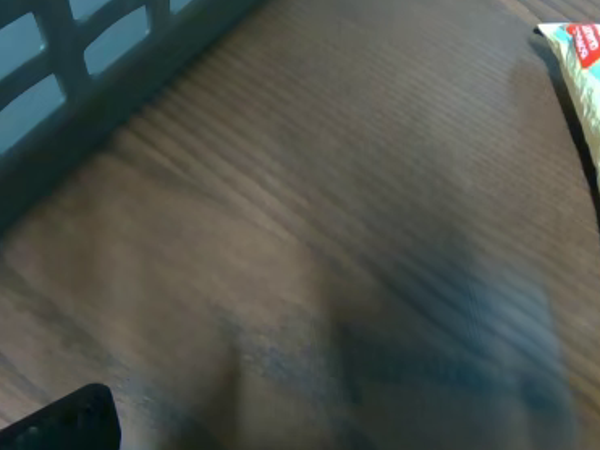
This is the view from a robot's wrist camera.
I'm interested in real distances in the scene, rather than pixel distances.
How far are the spot at pixel (94, 172) and the spot at pixel (321, 389) from each other? Reply in plain English.
My estimate is 11.1 cm.
Please report the distance between the lens and the spot at pixel (495, 76). Reply in plain English.
The spot at pixel (495, 76) sits about 24.2 cm away.
Distance from camera to the spot at pixel (337, 201): does it exceed 30 cm?
No
Please report the distance between the lens and the spot at pixel (519, 331). Reply in plain English.
It's 18.5 cm away.
